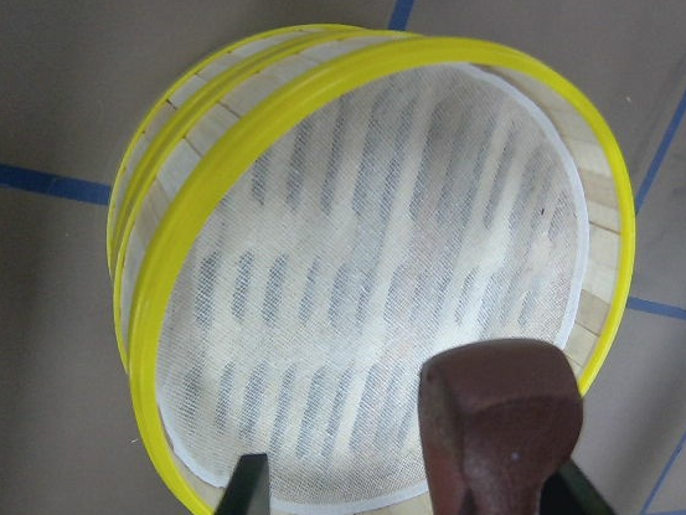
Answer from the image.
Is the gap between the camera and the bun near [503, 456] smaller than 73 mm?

nope

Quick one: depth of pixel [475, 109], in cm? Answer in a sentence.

The range from the camera to pixel [475, 109] is 23.9 cm.

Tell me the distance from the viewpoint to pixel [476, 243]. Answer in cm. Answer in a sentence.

The estimated depth of pixel [476, 243] from the camera is 26.6 cm.

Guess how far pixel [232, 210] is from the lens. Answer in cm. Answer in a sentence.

The camera is separated from pixel [232, 210] by 21.2 cm.

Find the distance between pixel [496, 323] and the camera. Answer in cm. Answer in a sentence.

The z-distance from the camera to pixel [496, 323] is 28.7 cm.

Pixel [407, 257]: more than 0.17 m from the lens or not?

yep

